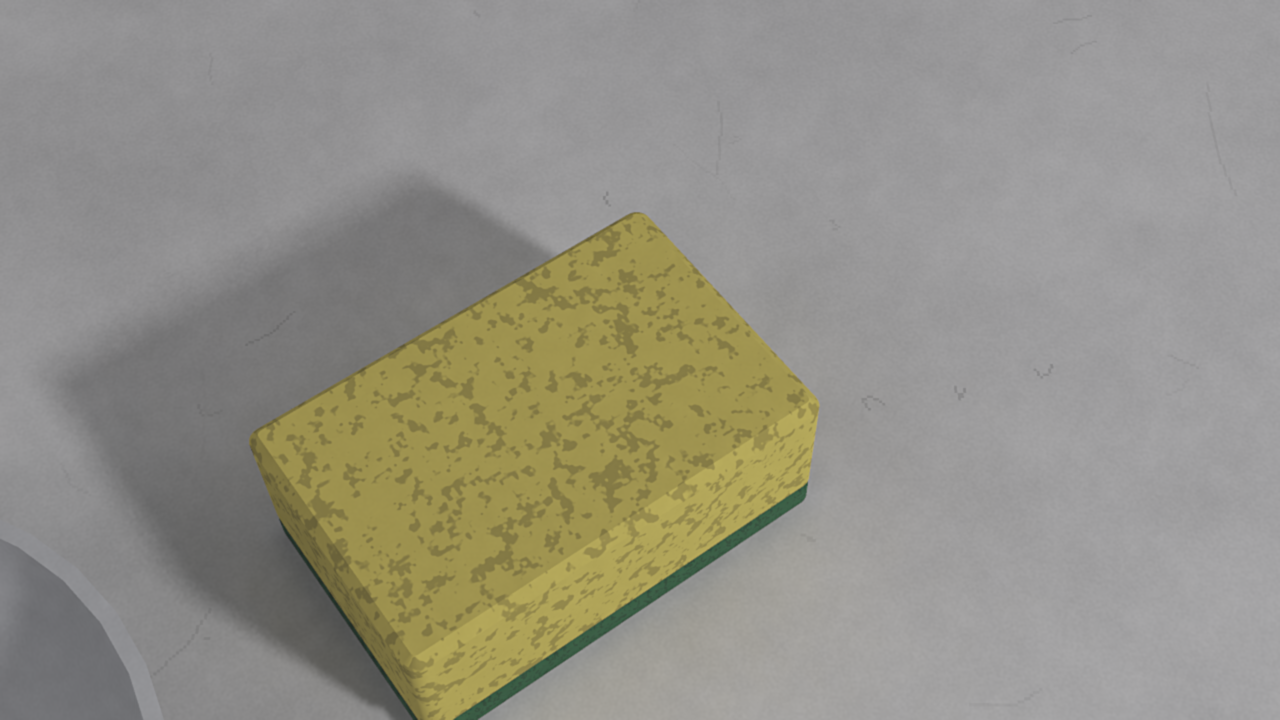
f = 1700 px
### Is the camera closer to the spot at pixel (x=637, y=51) than to the sponge seen at (x=538, y=468)?
Nope.

### what depth is the spot at pixel (x=357, y=580) at
In centimetres, please.
28.6 centimeters.

### how much further is the spot at pixel (x=400, y=330) than the spot at pixel (x=516, y=367) from the cam
In centimetres, please.
4.8 centimeters.

### What distance separates the spot at pixel (x=858, y=132) from the camera (centimetres)?
38.5 centimeters.

### Estimate, in the real 3D scene, the distance from the spot at pixel (x=357, y=580) to the spot at pixel (x=637, y=51). In centimetres, please.
16.4 centimeters.

### Where along the depth axis is the spot at pixel (x=114, y=502), counting from the camera (centimetres)?
33.5 centimeters.

### I'd like the distance from the camera to the spot at pixel (x=315, y=569). In centimetres, please.
31.7 centimeters.

